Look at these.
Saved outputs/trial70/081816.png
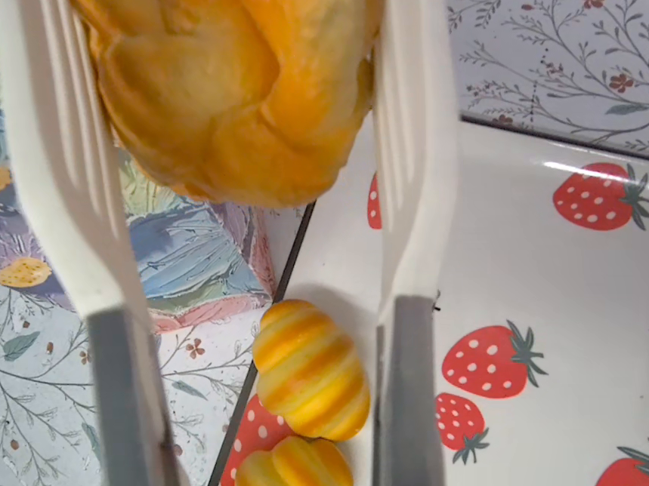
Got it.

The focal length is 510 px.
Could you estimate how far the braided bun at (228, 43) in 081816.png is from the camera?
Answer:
around 0.102 metres
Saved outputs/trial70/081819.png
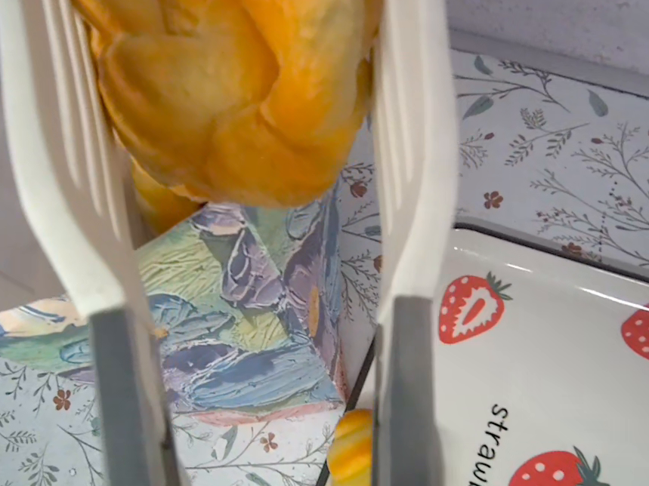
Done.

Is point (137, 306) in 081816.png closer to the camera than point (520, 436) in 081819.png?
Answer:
yes
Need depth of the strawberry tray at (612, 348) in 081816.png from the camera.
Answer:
around 0.340 metres
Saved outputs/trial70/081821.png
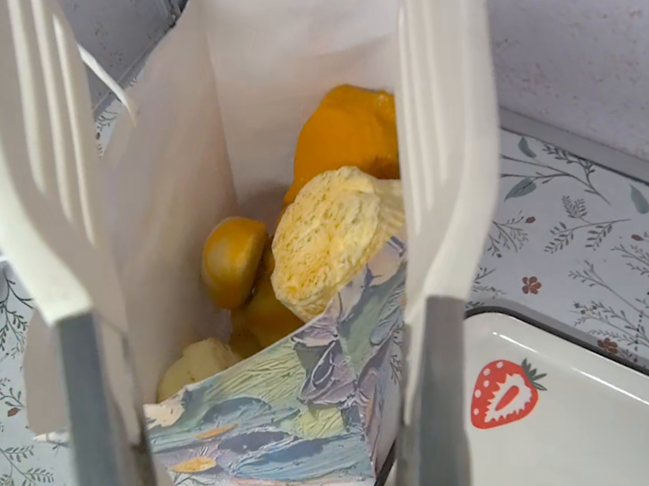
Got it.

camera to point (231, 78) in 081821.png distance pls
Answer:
around 0.297 metres
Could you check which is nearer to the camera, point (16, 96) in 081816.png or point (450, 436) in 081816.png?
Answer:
point (16, 96) in 081816.png
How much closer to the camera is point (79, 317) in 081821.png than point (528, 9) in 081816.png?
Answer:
0.379 metres
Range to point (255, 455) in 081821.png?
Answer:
around 0.260 metres
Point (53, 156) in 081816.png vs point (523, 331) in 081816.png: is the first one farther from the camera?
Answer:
no
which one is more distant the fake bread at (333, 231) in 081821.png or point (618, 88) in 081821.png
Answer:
point (618, 88) in 081821.png
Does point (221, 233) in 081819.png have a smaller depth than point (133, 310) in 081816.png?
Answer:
no
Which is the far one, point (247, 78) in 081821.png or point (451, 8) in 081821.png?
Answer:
point (247, 78) in 081821.png
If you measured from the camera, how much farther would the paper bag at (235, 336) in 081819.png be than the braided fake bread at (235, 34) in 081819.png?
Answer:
around 0.133 metres
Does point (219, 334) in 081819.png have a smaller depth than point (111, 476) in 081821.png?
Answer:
no
